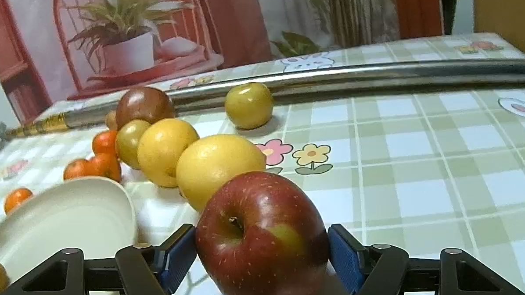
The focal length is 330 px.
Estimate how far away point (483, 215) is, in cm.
16.7
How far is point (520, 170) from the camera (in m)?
0.18
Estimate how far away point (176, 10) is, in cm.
64.7
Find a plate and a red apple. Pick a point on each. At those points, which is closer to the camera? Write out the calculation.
Plate: at (57, 198), depth ≈ 26.7 cm
Red apple: at (260, 232), depth ≈ 11.3 cm
Comparison: 11.3 < 26.7
Closer to the camera: red apple
